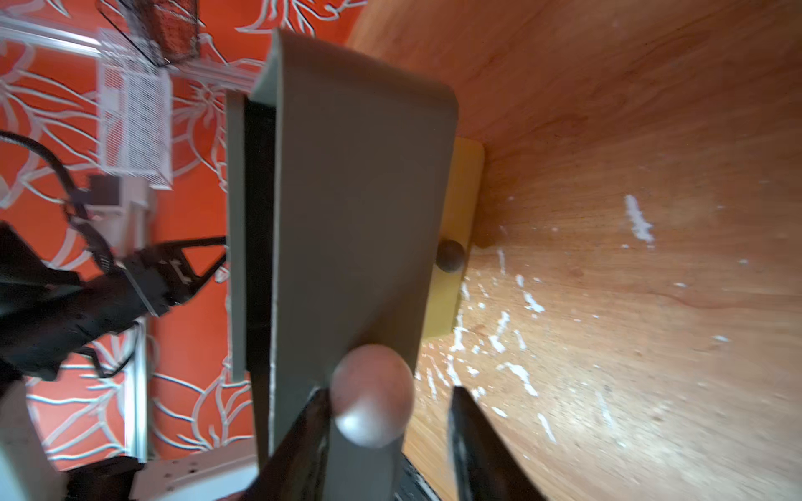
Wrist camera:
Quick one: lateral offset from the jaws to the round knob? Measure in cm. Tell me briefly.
0.7 cm left, more or less.

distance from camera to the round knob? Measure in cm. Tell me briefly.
Maybe 8.3 cm.

